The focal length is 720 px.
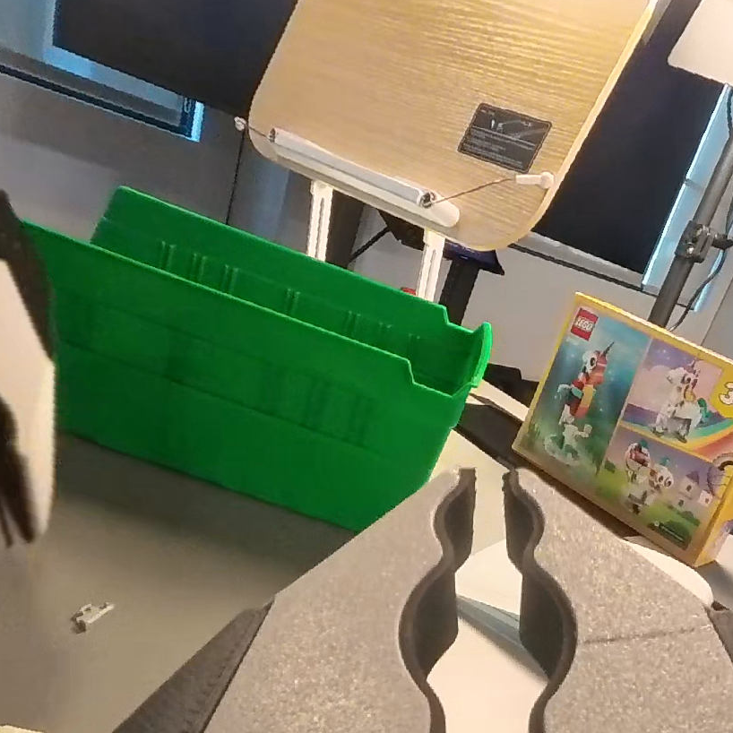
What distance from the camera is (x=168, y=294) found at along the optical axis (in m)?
0.37

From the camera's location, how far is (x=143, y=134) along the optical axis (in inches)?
117.99

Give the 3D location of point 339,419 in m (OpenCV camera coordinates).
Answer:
(-0.011, 0.031, 0.375)

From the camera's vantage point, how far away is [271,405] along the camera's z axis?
382 mm

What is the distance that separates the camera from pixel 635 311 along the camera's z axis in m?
4.61

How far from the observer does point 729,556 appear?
524 mm

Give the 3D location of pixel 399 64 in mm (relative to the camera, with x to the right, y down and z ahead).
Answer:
(36, -232, 671)

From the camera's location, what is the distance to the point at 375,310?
564mm

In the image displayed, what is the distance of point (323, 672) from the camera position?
0.270 feet

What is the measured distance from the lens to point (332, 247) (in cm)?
189.3
